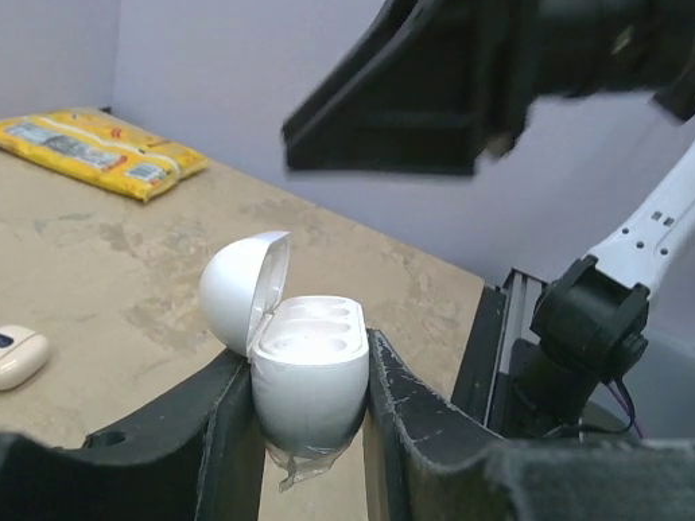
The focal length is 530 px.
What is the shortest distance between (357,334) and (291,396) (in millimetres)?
24

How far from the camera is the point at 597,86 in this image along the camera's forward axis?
229 mm

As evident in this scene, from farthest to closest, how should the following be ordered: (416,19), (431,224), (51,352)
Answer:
(431,224) > (51,352) > (416,19)

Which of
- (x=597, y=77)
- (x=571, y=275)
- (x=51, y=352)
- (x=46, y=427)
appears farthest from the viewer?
(x=571, y=275)

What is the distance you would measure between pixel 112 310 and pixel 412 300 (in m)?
0.333

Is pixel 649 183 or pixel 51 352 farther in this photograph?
pixel 649 183

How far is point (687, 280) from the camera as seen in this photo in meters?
0.692

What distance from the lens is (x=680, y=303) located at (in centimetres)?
70.6

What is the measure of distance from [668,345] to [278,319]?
0.742 metres

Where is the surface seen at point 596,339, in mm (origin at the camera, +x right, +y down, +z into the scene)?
(201, 64, 423)

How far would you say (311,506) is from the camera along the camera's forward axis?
35.6 centimetres

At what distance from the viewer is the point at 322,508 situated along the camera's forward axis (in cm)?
35.8

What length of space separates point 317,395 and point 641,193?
70.6 centimetres

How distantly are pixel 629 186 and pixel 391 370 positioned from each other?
0.684 meters

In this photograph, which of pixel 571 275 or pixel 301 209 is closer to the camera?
pixel 571 275

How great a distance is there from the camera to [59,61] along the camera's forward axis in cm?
78.3

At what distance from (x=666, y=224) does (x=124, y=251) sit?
512mm

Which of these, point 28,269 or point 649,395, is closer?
point 28,269

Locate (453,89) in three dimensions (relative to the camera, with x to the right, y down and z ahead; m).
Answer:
(0.042, -0.068, 0.209)

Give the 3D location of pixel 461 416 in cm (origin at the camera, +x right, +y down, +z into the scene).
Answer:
(1.9, 2.7, 8.9)

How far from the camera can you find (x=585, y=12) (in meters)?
0.208

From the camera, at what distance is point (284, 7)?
747 mm

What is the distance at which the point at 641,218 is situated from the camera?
0.448 m
